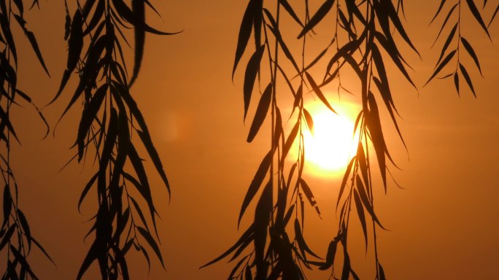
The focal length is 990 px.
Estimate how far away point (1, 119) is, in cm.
119.2
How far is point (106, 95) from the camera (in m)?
1.039
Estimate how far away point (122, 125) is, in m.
1.026
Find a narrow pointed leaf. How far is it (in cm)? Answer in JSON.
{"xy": [252, 76], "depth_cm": 100.1}
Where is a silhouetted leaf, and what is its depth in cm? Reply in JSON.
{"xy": [377, 136], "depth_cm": 103.1}
